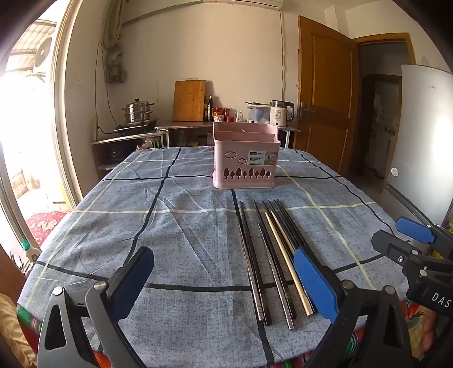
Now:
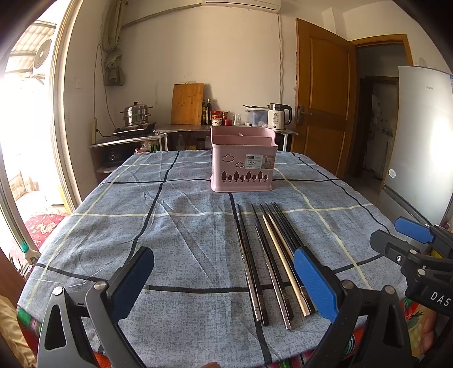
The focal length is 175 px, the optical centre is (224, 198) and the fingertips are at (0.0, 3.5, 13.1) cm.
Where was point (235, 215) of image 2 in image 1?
[237, 212]
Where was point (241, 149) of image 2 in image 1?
[243, 145]
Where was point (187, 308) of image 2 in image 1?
[189, 307]
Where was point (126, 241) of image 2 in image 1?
[127, 238]
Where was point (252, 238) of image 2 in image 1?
[254, 236]
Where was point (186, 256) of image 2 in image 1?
[188, 254]
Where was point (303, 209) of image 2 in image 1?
[306, 207]
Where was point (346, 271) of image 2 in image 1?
[348, 270]
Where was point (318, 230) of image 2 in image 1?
[322, 228]
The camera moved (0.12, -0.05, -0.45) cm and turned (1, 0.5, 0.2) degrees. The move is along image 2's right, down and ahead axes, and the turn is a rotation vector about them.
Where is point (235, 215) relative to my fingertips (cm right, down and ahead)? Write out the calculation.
In image 1: (237, 212)
Lens distortion: small
Without the rotation = (237, 212) rotated by (-1, -0.5, -0.2) degrees = (236, 215)
Disparity in x = 236 - 235 = 1 px, too small to triangulate
Depth by eye ≈ 31.7 cm
Right of the camera ≈ 1.9 cm
Down from the camera ≈ 3.2 cm
From the fingertips = (right, down, depth) - fingertips = (1.9, 3.2, 31.7) - (0.0, 3.5, 13.1) = (1.9, -0.3, 18.6) cm
Would closing now pinch that exact spot? no
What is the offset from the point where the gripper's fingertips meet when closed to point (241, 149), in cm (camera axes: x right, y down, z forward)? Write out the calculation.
In image 1: (243, 145)
Lens distortion: small
Without the rotation = (243, 145) rotated by (-1, -0.5, -0.2) degrees = (241, 148)
Disparity in y = 148 - 149 = -1 px, too small to triangulate
Depth by eye ≈ 35.8 cm
Right of the camera ≈ 3.5 cm
Down from the camera ≈ -10.3 cm
From the fingertips = (right, down, depth) - fingertips = (3.5, -10.3, 35.8) - (0.0, 3.5, 13.1) = (3.5, -13.8, 22.7) cm
Would closing now pinch that exact spot? no
